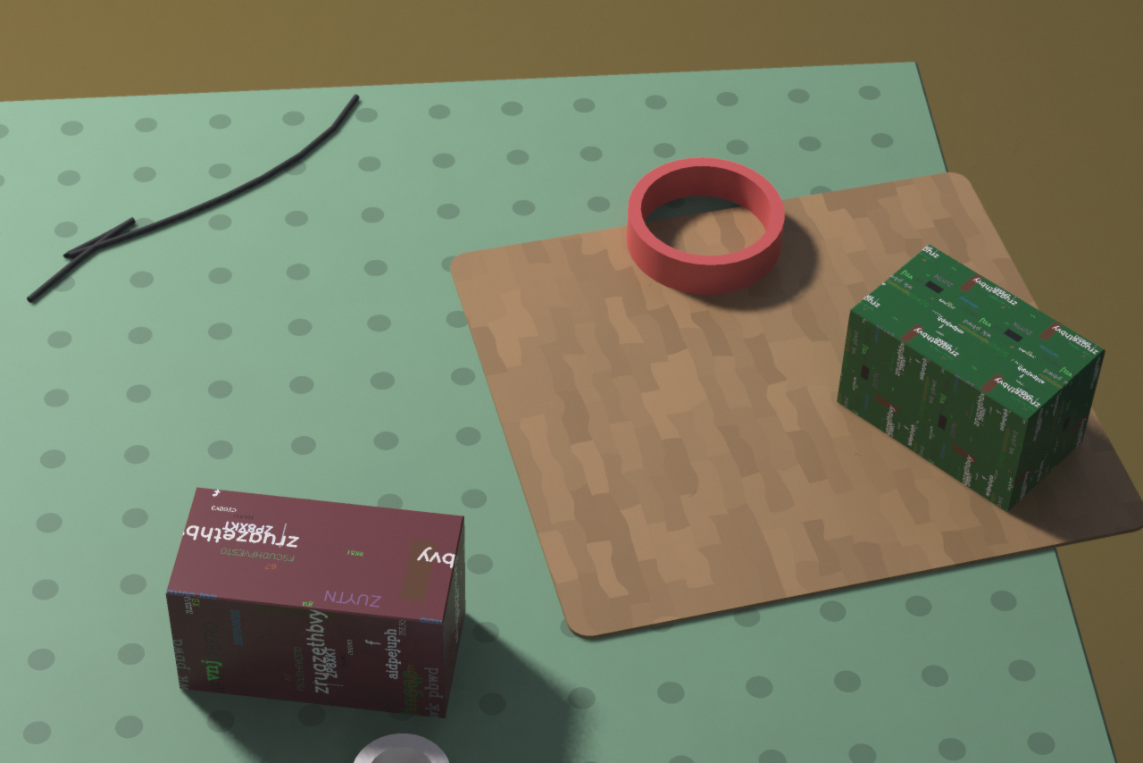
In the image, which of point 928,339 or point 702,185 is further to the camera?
point 702,185

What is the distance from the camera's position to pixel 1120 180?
8.451 ft

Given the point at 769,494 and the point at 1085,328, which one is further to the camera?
the point at 1085,328

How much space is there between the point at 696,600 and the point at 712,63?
1434 mm

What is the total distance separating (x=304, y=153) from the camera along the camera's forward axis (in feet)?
5.09

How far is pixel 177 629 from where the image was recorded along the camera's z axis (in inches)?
49.04

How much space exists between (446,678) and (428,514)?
0.266ft

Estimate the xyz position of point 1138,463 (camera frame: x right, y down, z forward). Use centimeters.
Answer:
(51.2, 7.4, 231.7)

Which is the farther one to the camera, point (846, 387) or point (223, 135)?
point (223, 135)

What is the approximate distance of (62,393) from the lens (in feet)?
4.65

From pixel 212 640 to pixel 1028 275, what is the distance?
4.575 ft

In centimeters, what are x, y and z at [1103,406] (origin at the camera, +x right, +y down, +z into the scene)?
(48.9, 2.3, 236.4)

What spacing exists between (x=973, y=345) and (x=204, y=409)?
1.373ft

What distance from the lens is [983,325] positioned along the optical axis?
53.59 inches

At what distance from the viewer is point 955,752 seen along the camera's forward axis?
4.156 ft

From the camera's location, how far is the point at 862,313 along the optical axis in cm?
136.5

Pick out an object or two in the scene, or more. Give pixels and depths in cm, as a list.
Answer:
- box (318, 602): 122.4 cm

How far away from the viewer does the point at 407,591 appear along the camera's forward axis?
1229 millimetres
